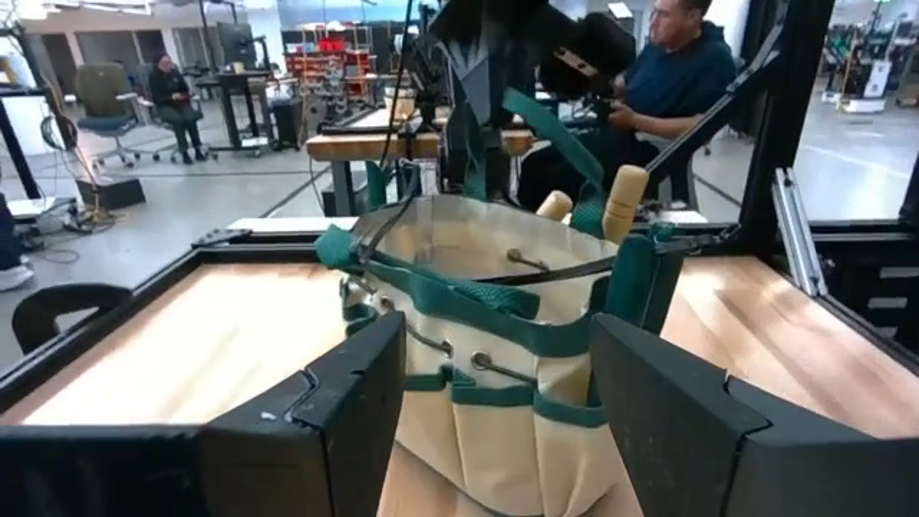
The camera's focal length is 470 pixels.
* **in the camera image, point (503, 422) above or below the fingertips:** below
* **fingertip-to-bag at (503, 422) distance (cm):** 13.6
